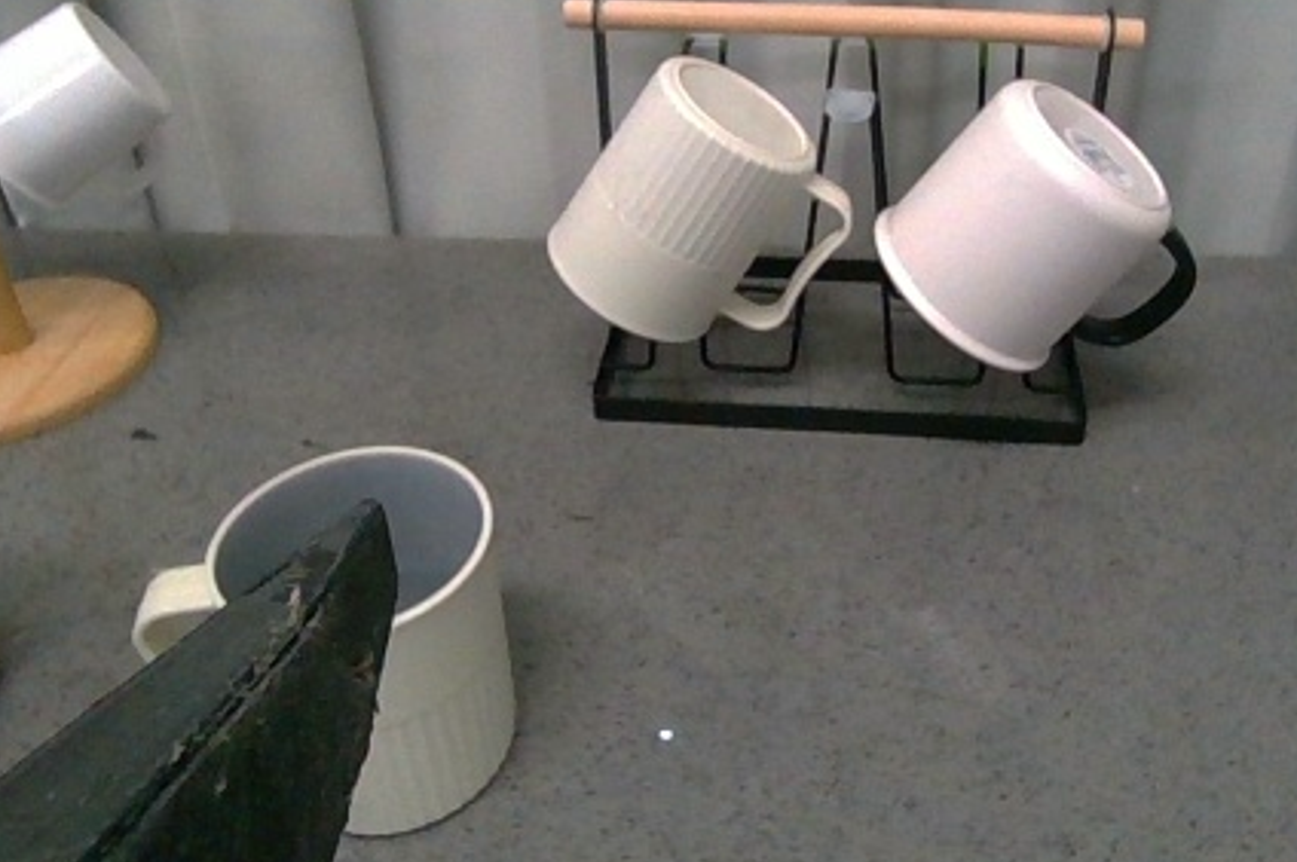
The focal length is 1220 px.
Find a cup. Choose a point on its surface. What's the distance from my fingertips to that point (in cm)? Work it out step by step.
Where the fingertips would meet: at (865, 536), depth ≈ 10.0 cm
Cup: at (711, 163), depth ≈ 47.6 cm
Forward = object depth - fingertip depth = 47.6 - 10.0 = 37.6 cm
Right of the fingertips ≈ -3.1 cm
Down from the fingertips ≈ -6.1 cm
Straight-line distance = sqrt(forward^2 + right^2 + down^2) = sqrt(37.6^2 + (-3.1)^2 + (-6.1)^2) = 38.2 cm
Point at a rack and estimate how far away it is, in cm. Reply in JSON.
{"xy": [851, 368], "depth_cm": 59.9}
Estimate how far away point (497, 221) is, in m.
0.715
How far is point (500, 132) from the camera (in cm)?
68.3
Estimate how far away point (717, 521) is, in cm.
50.8
